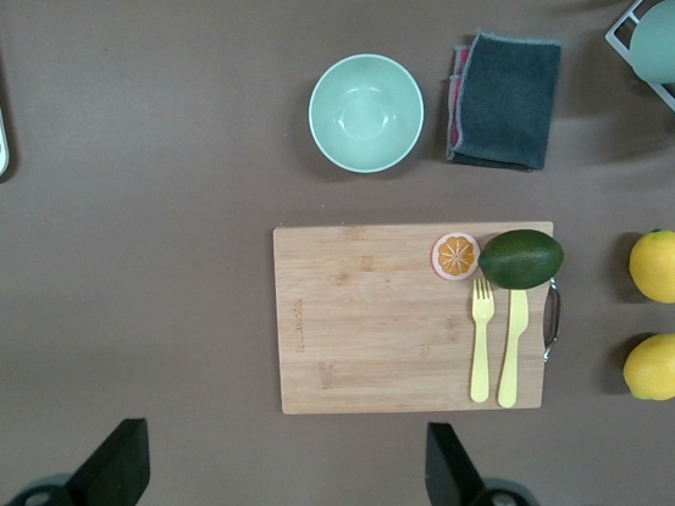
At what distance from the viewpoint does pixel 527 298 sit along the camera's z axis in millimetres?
569

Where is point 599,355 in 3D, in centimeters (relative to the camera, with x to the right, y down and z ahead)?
(33.0, 12.9, 59.9)

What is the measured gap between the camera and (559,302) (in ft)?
1.912

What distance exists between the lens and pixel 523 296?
56.7 centimetres

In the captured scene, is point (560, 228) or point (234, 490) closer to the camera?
point (560, 228)

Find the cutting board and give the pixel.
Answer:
(374, 320)

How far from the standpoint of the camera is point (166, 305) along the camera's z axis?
22.85 inches

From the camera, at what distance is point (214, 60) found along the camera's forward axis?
0.534 meters

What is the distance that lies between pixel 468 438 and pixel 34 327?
575 millimetres

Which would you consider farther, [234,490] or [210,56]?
[234,490]

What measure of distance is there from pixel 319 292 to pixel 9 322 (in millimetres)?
398

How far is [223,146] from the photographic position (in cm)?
55.0

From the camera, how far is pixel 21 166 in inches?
21.65

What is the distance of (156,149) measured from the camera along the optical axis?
54.9 cm

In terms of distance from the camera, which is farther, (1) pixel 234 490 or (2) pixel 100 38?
(1) pixel 234 490

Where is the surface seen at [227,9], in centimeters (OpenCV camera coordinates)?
(-12.3, -27.3, 52.5)

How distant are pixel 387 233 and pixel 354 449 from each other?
0.289m

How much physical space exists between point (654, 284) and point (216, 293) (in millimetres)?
511
